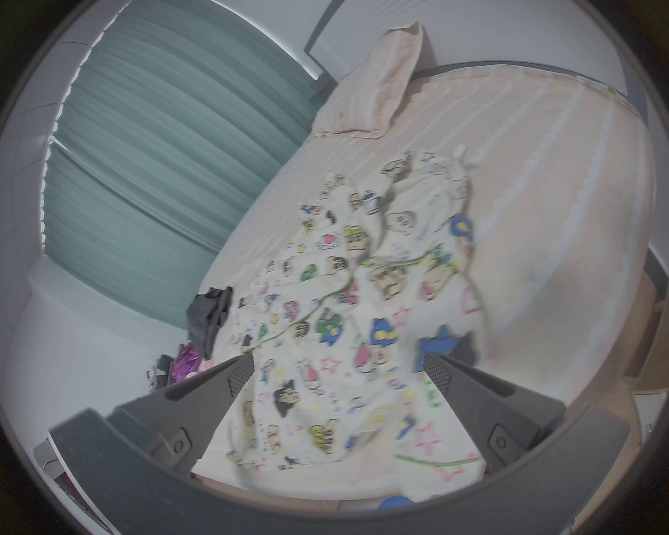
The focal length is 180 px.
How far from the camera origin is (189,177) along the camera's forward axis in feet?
3.750

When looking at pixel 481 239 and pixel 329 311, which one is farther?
pixel 329 311

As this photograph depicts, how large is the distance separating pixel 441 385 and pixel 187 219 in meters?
1.942

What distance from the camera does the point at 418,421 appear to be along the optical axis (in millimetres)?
115

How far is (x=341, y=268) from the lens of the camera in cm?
26.8

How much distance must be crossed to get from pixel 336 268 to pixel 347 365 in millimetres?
141

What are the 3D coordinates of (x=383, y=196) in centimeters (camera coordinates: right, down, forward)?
(7.2, -10.3, 24.7)

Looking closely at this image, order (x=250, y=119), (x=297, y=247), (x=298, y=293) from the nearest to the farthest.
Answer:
(x=298, y=293)
(x=297, y=247)
(x=250, y=119)

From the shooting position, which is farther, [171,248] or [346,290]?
[171,248]

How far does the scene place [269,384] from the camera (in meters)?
0.264

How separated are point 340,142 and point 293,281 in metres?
0.502

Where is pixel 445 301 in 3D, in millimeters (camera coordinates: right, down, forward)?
(97, 29, 139)

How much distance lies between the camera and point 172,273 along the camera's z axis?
1.584 m

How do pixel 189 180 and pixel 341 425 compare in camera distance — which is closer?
pixel 341 425

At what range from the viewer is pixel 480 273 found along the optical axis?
14.4 cm

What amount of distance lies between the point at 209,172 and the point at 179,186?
297 mm

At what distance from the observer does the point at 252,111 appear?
1.044 meters

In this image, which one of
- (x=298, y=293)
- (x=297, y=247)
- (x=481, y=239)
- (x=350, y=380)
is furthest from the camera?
(x=297, y=247)

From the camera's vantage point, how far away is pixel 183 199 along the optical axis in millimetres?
1220

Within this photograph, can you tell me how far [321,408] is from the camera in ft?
0.614

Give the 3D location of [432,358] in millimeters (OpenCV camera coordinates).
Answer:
(52, 48, 81)

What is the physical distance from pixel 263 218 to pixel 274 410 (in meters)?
0.726

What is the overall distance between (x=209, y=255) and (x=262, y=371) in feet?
5.864
